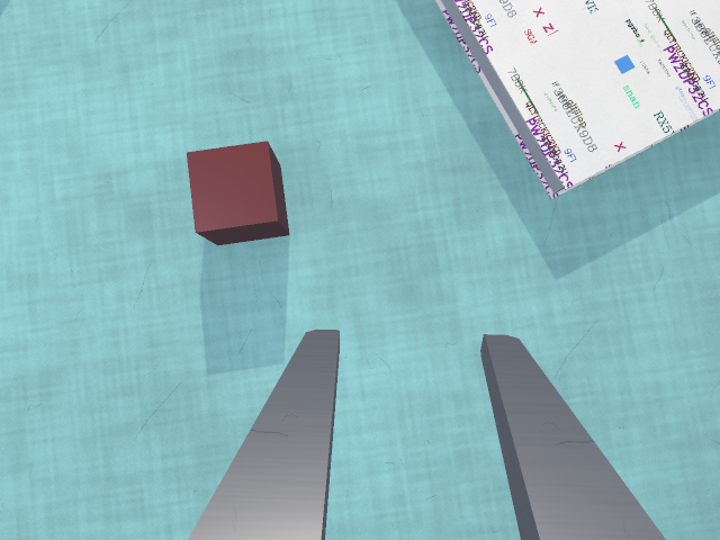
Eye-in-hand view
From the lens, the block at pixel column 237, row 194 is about 19.8 cm away.
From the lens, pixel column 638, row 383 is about 21.9 cm away.
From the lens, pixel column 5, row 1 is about 24.0 cm away.
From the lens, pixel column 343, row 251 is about 22.6 cm away.
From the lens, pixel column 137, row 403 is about 22.0 cm away.
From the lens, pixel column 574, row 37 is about 21.5 cm away.
